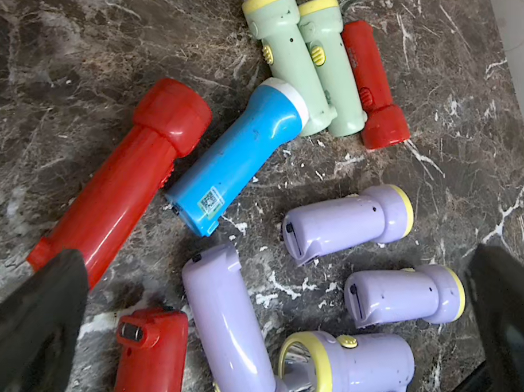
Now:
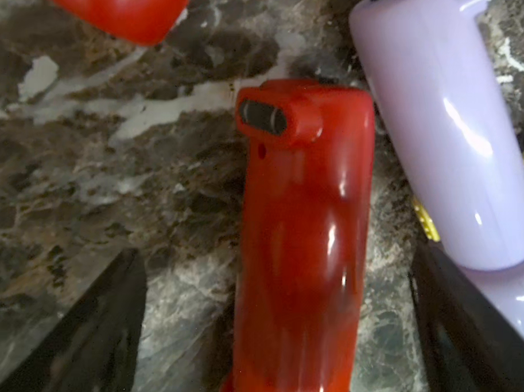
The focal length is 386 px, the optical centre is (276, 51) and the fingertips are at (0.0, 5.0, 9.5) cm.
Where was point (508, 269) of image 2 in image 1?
out of view
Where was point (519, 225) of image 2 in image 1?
[262, 391]
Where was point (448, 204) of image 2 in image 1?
[225, 382]
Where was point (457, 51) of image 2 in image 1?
[228, 292]
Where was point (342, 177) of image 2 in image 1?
[167, 365]
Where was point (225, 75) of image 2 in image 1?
[113, 307]
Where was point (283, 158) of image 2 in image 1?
[139, 356]
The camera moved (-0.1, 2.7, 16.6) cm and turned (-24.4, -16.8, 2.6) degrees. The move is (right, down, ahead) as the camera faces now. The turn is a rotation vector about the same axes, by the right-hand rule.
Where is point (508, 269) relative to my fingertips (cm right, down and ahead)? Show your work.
Same point in image 1: out of view, so can't triangulate
Estimated depth ~ 12.0 cm
Right of the camera ~ 7.2 cm
Down from the camera ~ 6.4 cm
From the fingertips = (right, down, depth) - fingertips = (7.2, 6.4, 12.0) - (0.0, 5.0, 9.5) = (7.2, 1.4, 2.5) cm
Would closing now pinch that exact spot? no
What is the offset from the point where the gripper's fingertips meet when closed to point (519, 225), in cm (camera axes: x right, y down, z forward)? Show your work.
Same point in image 1: (262, 391)
Lens distortion: small
Without the rotation = (262, 391) rotated by (24.4, 16.8, -2.6) degrees = (379, 172)
Shift in x = 379 - 519 = -140 px
Pixels from centre = 379 - 276 = 103 px
Depth = (focal length * move right - pixels from centre * move ahead) / shift = (386 * (-0.1) - 103 * 16.6) / (-140) = (-38.6 - 1709.8) / (-140) = -1748.4 / (-140) = 12.5 cm
Right of the camera ~ 7.9 cm
Down from the camera ~ 5.3 cm
From the fingertips = (right, down, depth) - fingertips = (7.9, 5.3, 12.5) - (0.0, 5.0, 9.5) = (7.9, 0.3, 3.0) cm
Would closing now pinch that exact spot? no
